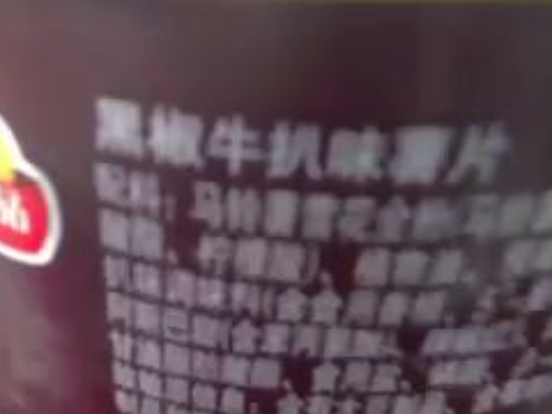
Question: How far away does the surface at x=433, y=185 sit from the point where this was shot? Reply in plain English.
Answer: Looks like 4.1 cm.

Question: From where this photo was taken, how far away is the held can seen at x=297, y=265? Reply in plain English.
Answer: About 4.3 cm from the camera.

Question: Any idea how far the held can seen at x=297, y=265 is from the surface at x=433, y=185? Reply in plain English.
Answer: It's about 0.8 cm.

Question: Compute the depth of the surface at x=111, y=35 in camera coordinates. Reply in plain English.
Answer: 3.6 cm, roughly.

